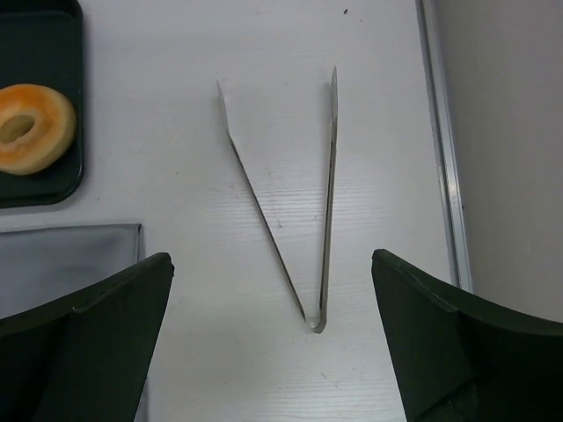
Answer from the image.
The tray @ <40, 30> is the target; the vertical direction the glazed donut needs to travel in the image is up.
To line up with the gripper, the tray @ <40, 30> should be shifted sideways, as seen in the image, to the right.
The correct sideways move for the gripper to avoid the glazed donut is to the right.
